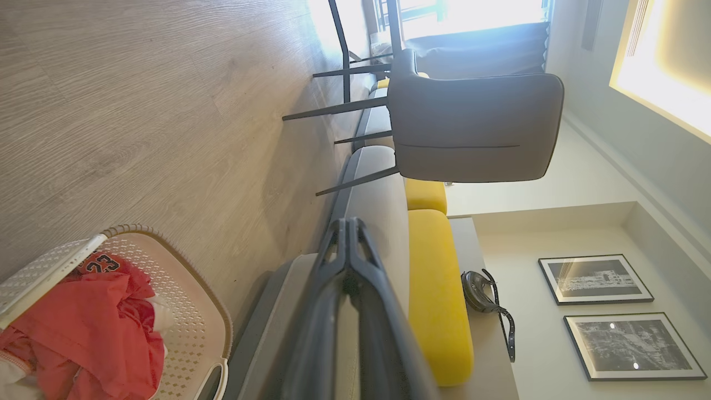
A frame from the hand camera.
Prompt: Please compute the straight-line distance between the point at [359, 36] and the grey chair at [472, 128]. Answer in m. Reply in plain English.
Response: ~2.31 meters

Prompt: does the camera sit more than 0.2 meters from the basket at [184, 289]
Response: Yep.

